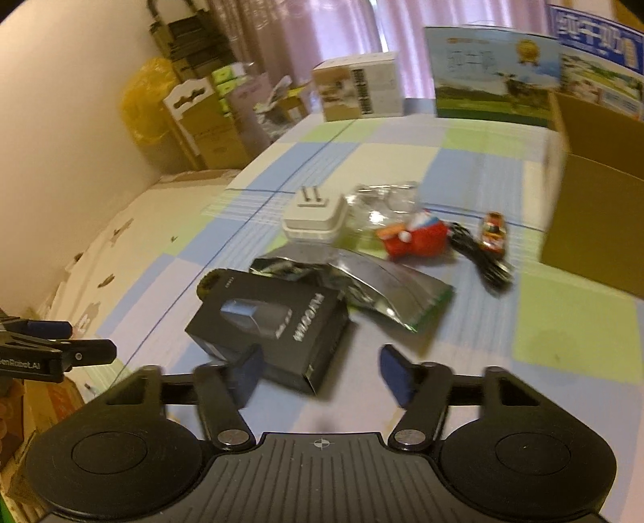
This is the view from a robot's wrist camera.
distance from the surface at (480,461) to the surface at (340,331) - 8 inches
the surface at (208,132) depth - 44 inches
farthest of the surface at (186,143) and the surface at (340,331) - the surface at (186,143)
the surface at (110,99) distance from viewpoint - 42 inches
